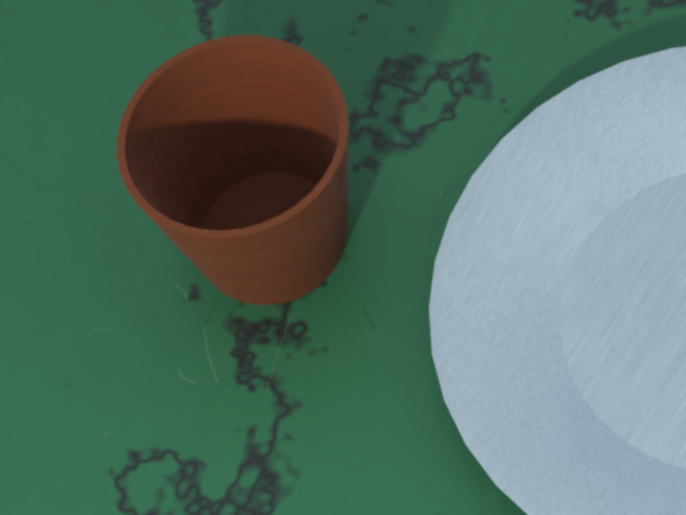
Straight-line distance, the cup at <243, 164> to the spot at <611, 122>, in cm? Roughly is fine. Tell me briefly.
Looks like 14cm.

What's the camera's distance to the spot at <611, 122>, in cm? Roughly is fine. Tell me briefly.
The camera is 85cm from the spot at <611, 122>.

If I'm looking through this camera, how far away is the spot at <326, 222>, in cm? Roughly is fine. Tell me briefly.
It's roughly 81cm from the lens.

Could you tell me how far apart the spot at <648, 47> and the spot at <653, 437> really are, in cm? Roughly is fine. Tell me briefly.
That's roughly 17cm.

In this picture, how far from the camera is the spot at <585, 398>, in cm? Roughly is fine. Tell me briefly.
The spot at <585, 398> sits about 81cm away.

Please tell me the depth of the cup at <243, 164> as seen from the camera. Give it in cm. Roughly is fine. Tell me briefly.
Depth: 87cm.

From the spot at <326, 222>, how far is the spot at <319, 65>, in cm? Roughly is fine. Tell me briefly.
I'd say 6cm.

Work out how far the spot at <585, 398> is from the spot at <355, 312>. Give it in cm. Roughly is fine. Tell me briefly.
It's about 10cm.

